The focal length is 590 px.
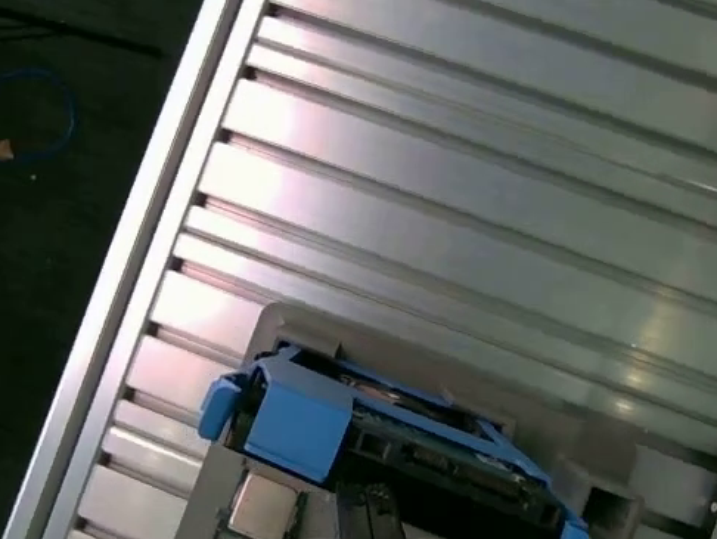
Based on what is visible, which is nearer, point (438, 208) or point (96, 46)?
point (438, 208)

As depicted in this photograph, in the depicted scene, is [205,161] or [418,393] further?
[205,161]

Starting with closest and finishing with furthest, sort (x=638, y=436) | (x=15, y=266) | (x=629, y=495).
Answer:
1. (x=629, y=495)
2. (x=638, y=436)
3. (x=15, y=266)

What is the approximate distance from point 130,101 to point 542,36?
3.334 ft

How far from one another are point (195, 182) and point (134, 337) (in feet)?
0.314

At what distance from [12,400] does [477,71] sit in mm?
1165

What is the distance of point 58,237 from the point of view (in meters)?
1.144

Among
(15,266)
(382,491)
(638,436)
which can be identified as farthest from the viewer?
(15,266)

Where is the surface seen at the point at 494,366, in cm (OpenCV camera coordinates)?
(7.5, 5.4, 32.7)

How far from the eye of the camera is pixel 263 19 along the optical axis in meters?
0.338

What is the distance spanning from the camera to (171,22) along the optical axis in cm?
115.9

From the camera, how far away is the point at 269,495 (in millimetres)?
311

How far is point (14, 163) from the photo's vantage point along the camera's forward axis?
45.49 inches

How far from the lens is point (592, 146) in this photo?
331 millimetres

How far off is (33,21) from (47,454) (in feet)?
3.205

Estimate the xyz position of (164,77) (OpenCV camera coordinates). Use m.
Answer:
(-0.391, -0.387, 1.152)

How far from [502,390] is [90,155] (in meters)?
1.074

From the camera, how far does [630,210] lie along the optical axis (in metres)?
0.330

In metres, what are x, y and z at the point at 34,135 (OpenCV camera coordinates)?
(-0.665, -0.276, 1.157)

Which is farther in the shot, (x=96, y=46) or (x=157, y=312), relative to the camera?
(x=96, y=46)

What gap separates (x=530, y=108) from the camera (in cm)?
33.2

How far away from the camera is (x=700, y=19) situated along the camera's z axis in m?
0.332

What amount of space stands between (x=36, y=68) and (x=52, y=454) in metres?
1.100
